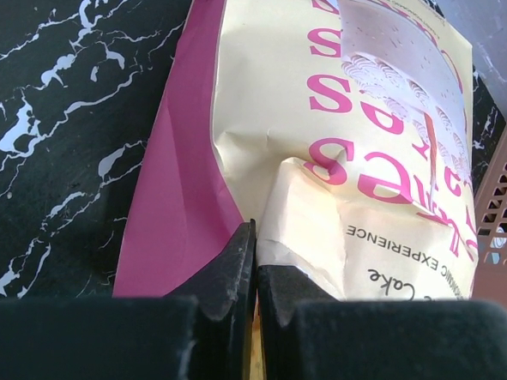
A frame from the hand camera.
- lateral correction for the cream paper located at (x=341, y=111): right 3.3 centimetres
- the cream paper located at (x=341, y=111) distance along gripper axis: 3.4 centimetres
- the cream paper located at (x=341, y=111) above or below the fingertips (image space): above
